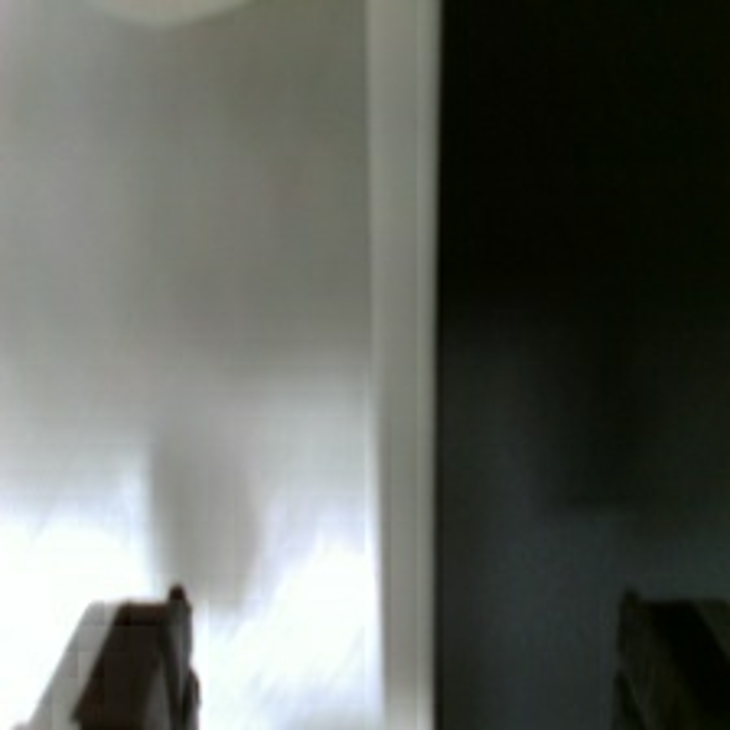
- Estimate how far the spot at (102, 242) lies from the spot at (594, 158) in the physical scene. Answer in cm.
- 8.2 cm
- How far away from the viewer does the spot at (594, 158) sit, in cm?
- 8.5 cm
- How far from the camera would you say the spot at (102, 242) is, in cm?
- 8.5 cm
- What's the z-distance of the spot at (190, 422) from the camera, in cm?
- 9.3 cm
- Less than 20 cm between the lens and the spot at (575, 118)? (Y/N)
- Y
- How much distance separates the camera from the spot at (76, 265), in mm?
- 86 mm
